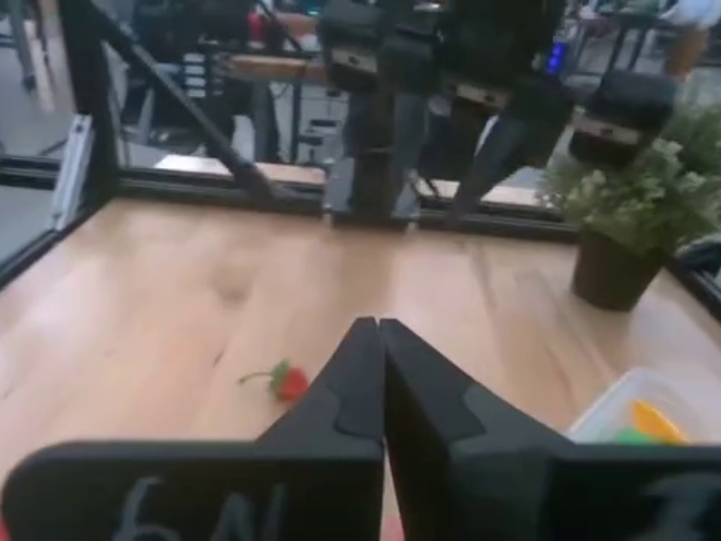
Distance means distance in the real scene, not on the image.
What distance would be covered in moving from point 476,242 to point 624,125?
39.0 centimetres

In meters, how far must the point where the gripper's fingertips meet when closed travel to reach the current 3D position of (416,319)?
0.379

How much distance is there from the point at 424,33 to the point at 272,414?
0.888 feet

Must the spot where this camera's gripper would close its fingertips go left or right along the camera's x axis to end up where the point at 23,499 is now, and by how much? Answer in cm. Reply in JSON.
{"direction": "left", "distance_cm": 2.6}

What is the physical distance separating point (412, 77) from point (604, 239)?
12.67 inches

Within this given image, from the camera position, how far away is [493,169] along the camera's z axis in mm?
249

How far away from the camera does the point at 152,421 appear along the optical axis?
1.107 ft

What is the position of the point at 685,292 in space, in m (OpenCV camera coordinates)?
(0.372, 0.025, 0.586)

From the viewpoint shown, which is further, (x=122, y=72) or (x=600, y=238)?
(x=122, y=72)

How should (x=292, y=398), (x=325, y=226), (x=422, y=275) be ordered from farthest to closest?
(x=325, y=226), (x=422, y=275), (x=292, y=398)

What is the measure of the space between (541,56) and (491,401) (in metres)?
0.238

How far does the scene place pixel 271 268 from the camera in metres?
0.536

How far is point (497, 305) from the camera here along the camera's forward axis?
0.519 meters

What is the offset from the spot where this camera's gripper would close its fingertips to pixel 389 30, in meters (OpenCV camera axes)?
(0.014, -0.147, 0.154)

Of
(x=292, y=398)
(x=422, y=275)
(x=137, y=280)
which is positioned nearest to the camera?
(x=292, y=398)

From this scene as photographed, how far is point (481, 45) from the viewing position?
259 millimetres

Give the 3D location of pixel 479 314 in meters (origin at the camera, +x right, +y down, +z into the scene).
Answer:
(0.119, 0.044, 0.501)

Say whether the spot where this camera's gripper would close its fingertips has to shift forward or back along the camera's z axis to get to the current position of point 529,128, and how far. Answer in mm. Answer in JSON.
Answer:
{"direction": "forward", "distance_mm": 141}

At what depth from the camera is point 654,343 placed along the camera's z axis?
1.609ft

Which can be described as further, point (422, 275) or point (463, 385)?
point (422, 275)

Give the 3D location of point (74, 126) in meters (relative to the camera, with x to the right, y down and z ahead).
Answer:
(-0.364, -0.183, 0.589)

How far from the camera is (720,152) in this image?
42.3cm

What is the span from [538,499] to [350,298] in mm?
462

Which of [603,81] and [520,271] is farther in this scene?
[520,271]

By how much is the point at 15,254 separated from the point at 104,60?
0.258 meters

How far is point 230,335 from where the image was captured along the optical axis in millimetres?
429

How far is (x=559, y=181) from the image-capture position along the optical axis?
47.6 cm
